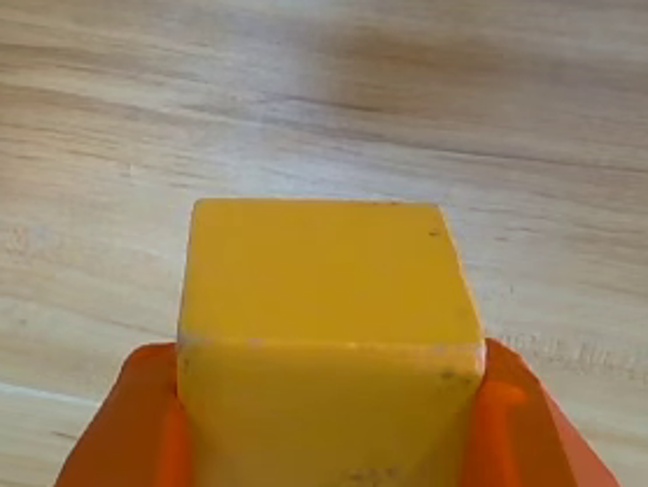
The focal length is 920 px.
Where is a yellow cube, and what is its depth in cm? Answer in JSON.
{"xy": [329, 341], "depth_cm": 12.3}
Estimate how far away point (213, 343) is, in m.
0.123
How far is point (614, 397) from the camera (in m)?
0.257
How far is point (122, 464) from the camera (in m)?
0.113
